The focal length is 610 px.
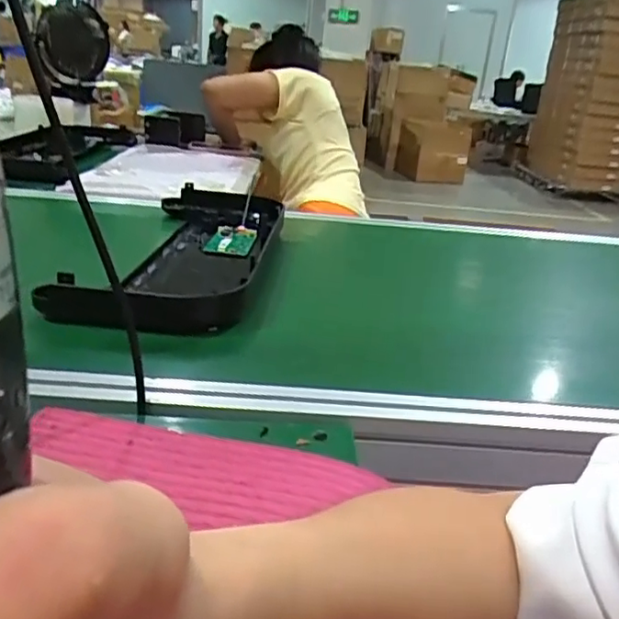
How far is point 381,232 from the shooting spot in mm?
1078

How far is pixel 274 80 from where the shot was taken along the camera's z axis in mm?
1422

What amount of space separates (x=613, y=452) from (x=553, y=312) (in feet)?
3.600

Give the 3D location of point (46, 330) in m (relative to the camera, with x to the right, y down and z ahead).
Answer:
(-0.252, 0.020, 0.586)

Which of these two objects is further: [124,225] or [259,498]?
[124,225]

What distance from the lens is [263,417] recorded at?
18.73 inches

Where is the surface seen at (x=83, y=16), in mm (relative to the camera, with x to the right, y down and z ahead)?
(-587, -759, 1585)

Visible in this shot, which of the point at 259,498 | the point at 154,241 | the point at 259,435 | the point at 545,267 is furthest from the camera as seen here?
the point at 545,267

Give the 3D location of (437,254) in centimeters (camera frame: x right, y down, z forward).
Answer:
(24.1, -10.3, 115.2)

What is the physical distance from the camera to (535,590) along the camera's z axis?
0.266 meters

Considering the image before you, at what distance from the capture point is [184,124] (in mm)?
1506

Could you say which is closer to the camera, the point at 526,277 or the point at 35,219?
the point at 35,219

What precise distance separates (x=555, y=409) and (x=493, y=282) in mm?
739

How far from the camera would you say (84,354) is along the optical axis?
1.849ft

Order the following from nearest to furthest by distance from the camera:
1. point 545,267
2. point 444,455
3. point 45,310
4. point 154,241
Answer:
point 444,455
point 45,310
point 154,241
point 545,267

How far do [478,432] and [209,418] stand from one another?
215 millimetres

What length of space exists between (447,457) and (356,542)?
1.021ft

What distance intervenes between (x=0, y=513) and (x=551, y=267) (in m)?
1.216

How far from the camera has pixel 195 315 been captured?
59.9 cm

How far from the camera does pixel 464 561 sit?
260mm

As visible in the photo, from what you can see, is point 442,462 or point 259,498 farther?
point 442,462

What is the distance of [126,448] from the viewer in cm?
41.1

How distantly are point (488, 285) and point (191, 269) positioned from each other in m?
0.685
